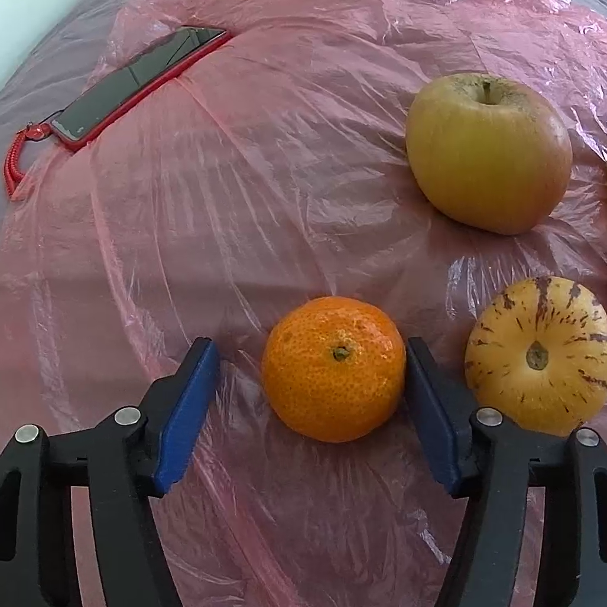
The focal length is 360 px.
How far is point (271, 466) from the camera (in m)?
0.099
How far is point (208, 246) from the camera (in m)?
0.135
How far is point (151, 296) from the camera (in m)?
0.125
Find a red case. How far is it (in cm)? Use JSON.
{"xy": [139, 86], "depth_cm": 23.0}
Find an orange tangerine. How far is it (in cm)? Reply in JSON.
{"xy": [334, 370], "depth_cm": 9.1}
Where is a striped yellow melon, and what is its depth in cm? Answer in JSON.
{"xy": [541, 355], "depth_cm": 8.6}
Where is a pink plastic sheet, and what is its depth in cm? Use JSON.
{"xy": [275, 207], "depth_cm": 14.2}
